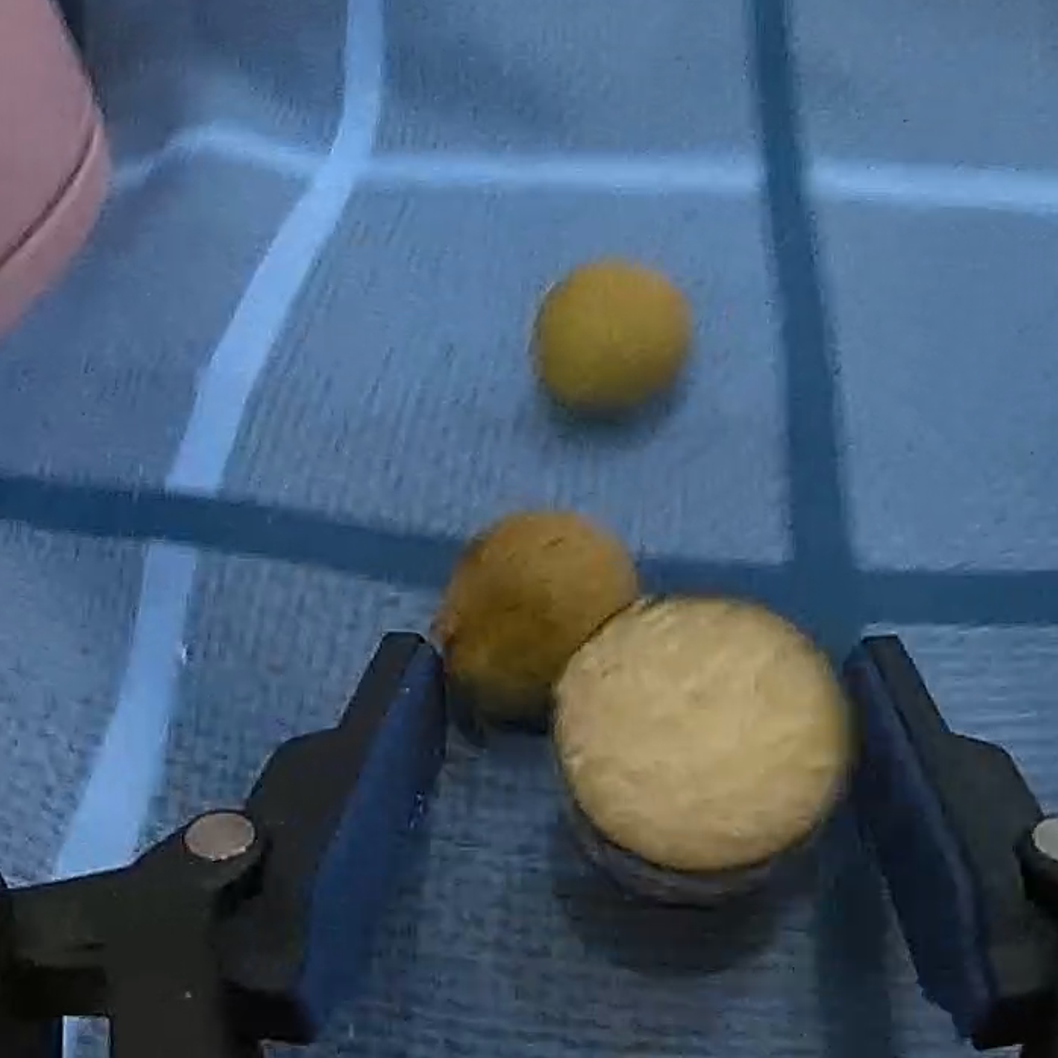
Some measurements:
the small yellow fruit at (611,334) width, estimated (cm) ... 2.6
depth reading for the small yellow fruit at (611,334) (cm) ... 15.1
